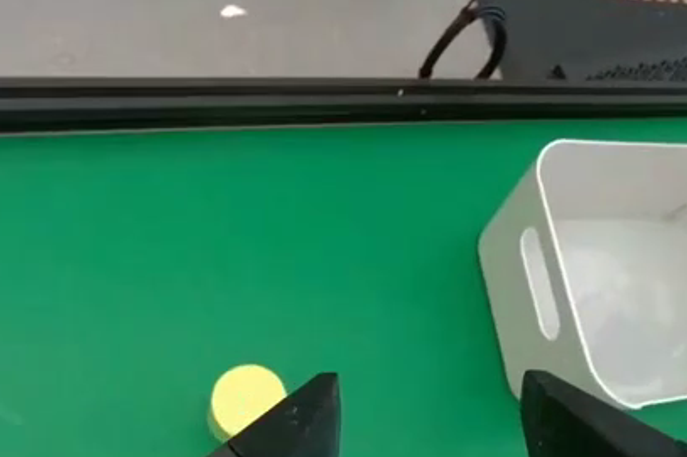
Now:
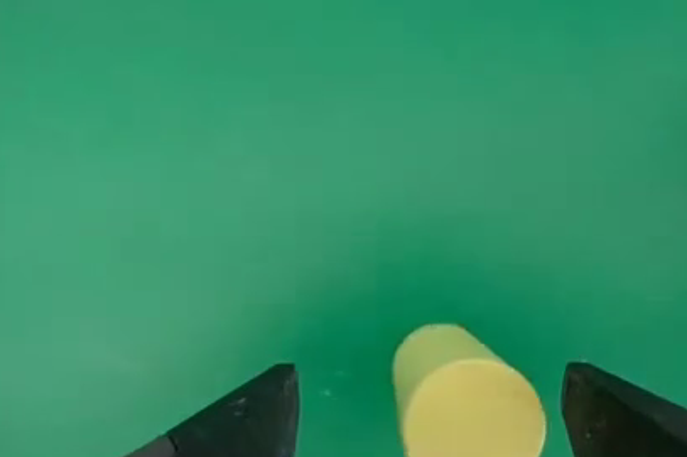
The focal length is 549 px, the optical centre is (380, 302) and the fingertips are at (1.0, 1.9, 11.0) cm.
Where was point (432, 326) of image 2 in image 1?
[241, 366]
